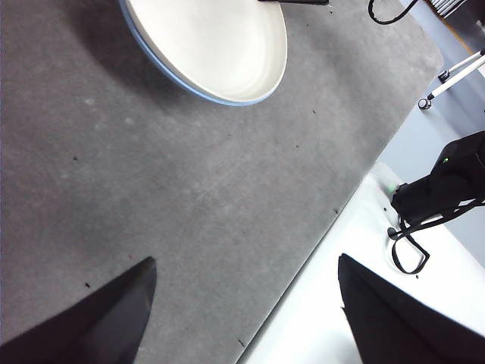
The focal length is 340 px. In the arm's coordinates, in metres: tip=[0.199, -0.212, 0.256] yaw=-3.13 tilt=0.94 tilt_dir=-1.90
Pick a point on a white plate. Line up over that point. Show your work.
White plate: at (213, 45)
Where the gripper would land: (142, 331)
Gap right in the picture ≈ 0.024 m
Gap up in the picture ≈ 0.290 m
Picture right, in the arm's axes = (cos(yaw), sin(yaw)) = (cos(-3.13), sin(-3.13)) = (-1.000, -0.012)
Picture up, in the arm's axes = (-sin(yaw), cos(yaw)) = (0.012, -1.000)
Move = gap right × picture right + gap up × picture up = 0.024 × (-1.000, -0.012) + 0.290 × (0.012, -1.000) = (-0.021, -0.290) m
New position = tip + move = (0.199, -0.212) + (-0.021, -0.290) = (0.178, -0.502) m
Distance to move = √((-0.021)² + (-0.290)²) = 0.291 m
Lined up before moving (within 0.02 m)? 0.291 ≥ 0.02, so no
